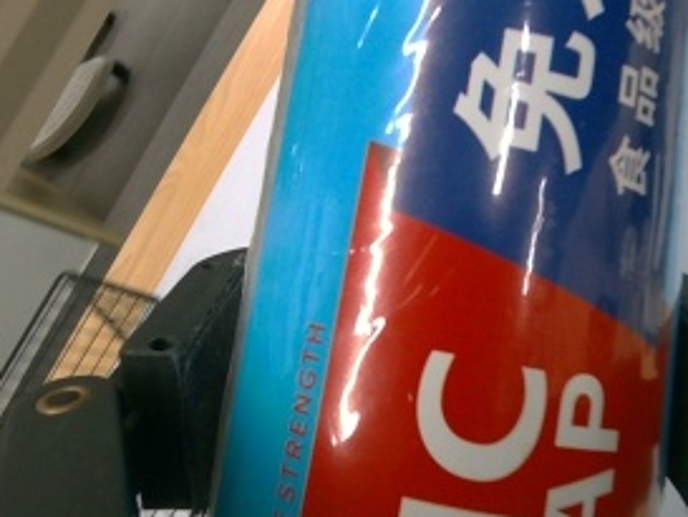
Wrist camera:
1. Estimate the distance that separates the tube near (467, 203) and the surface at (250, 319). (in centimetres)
Estimated: 3.0 centimetres.
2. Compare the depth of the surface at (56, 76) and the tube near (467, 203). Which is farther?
The surface at (56, 76), I'd say.
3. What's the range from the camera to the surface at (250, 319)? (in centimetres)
That's 7.0 centimetres.
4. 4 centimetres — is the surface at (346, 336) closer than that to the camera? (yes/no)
No.
